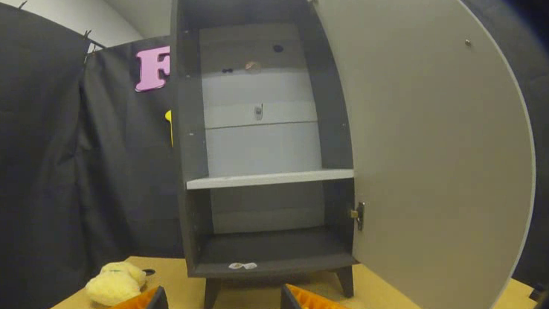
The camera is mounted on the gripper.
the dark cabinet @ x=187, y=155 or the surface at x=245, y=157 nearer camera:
dark cabinet @ x=187, y=155
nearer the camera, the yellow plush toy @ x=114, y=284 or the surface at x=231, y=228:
yellow plush toy @ x=114, y=284
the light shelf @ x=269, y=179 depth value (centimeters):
44
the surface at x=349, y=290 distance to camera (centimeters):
43
